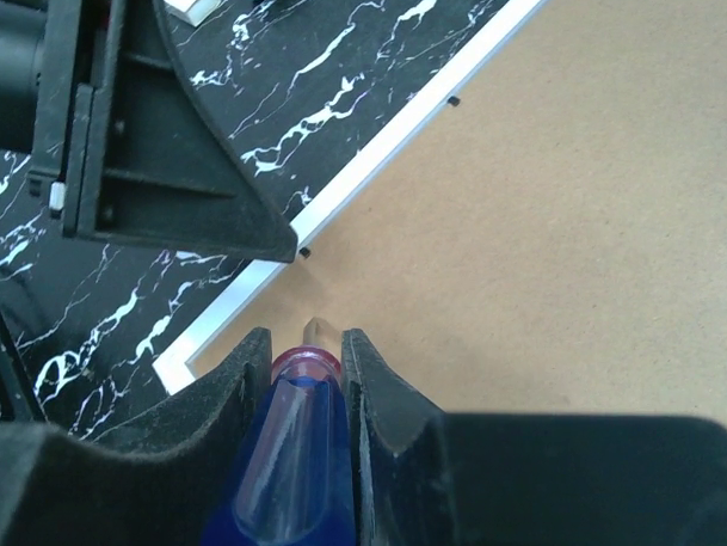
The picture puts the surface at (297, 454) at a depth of 10 centimeters.
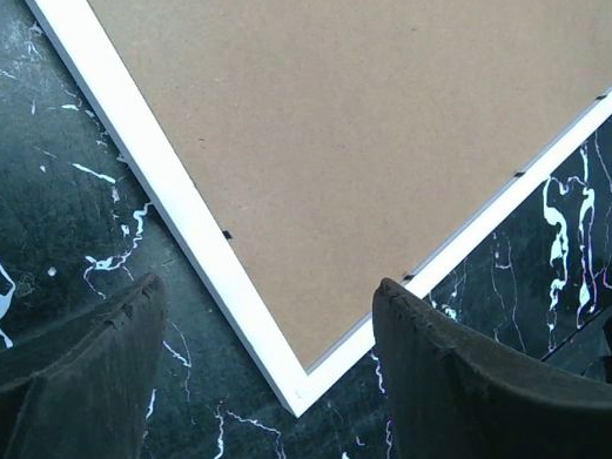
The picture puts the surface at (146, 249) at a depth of 21 centimeters.
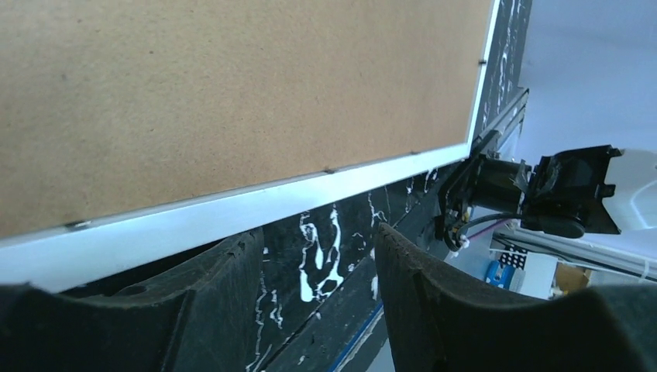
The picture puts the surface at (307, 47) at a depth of 14 centimeters.
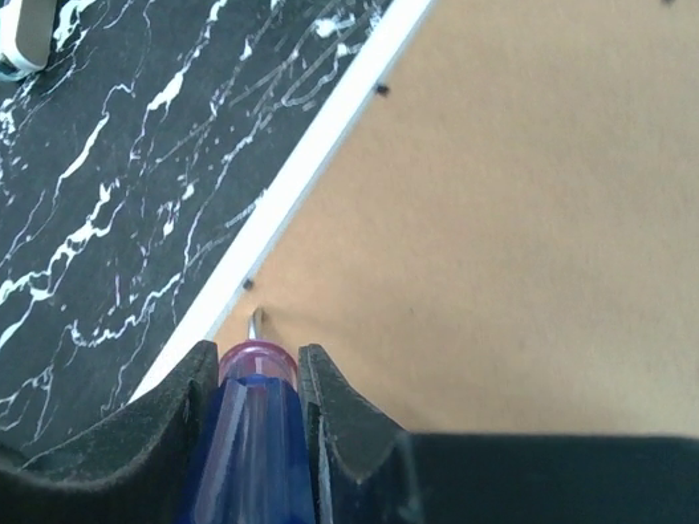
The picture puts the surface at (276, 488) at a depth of 10 centimeters.
